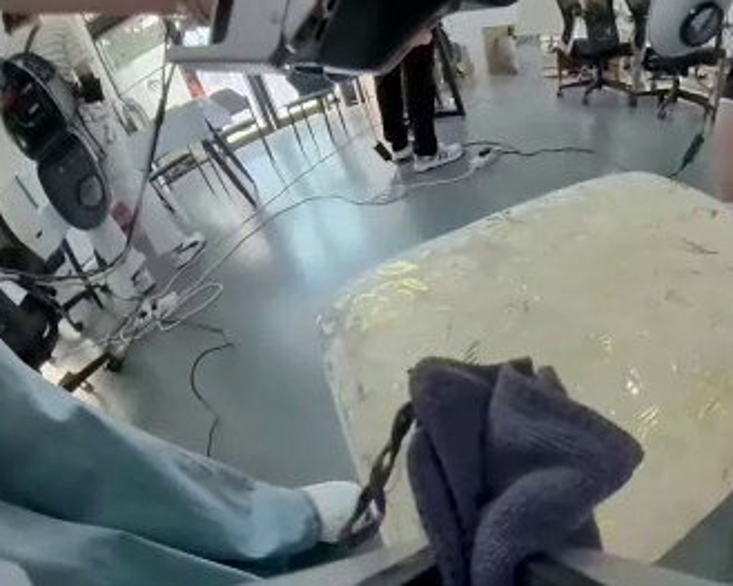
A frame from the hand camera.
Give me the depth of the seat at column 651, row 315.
0.130 m.
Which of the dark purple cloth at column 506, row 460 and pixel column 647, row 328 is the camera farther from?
Pixel column 647, row 328.
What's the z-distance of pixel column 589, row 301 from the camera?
0.152 m.
